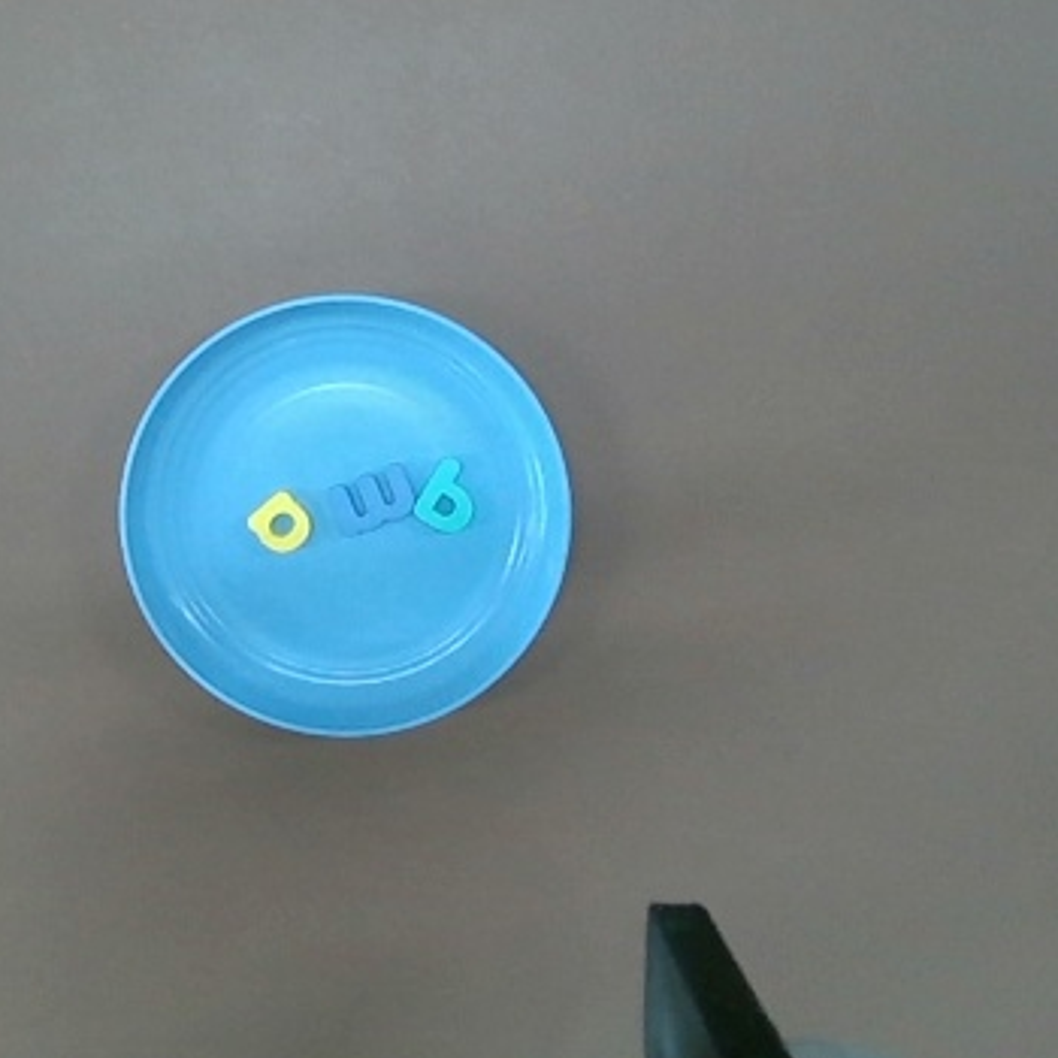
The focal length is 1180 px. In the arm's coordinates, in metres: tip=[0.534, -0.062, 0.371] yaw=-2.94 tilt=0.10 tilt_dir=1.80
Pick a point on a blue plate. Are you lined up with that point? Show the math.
Blue plate: at (346, 488)
Where the gripper would land: (353, 474)
Gap right in the image ≈ -0.003 m
Gap up in the image ≈ -0.005 m
Image right, in the arm's axes = (cos(yaw), sin(yaw)) = (cos(-2.94), sin(-2.94)) = (-0.980, -0.200)
Image up, in the arm's axes = (-sin(yaw), cos(yaw)) = (0.200, -0.980)
Move = gap right × image right + gap up × image up = -0.003 × (-0.980, -0.200) + (-0.005) × (0.200, -0.980) = (0.002, 0.005) m
Target = tip + move = (0.534, -0.062) + (0.002, 0.005) = (0.536, -0.057) m
Distance to move = √(0.002² + 0.005²) = 0.005 m
Lined up (within 0.02 m)? 0.005 < 0.02, so yes
